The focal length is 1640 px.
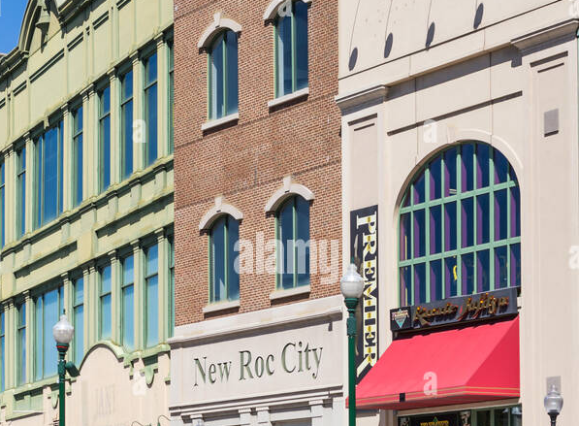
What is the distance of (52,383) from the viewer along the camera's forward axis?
5335 centimetres

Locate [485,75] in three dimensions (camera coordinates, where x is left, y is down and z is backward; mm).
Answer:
(-4176, -2930, -35162)

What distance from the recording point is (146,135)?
47.5m

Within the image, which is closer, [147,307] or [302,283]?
[302,283]

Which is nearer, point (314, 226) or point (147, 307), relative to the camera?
point (314, 226)

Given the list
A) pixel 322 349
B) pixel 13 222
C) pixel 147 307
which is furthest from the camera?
pixel 13 222

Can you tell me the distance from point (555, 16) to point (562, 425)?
324 inches

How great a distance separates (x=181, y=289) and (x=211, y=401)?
3263mm

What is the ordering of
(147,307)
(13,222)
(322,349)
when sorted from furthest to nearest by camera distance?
(13,222), (147,307), (322,349)

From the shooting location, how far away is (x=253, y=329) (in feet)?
134

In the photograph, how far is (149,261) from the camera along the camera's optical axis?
155 ft

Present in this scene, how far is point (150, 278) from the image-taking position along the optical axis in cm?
4696

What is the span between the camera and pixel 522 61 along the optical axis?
112 feet

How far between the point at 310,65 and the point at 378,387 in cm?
883

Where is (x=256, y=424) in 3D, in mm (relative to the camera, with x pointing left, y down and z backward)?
(828, 5303, -40924)

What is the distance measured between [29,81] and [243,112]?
1744 cm

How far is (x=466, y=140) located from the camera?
35555 mm

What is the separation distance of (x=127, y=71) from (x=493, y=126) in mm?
16961

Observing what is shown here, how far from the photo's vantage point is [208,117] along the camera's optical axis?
43482 millimetres

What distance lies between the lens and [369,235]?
37408 millimetres

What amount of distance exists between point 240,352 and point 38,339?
645 inches

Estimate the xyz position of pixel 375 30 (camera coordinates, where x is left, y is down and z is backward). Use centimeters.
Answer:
(-198, -418, -3798)

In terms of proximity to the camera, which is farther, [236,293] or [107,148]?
[107,148]
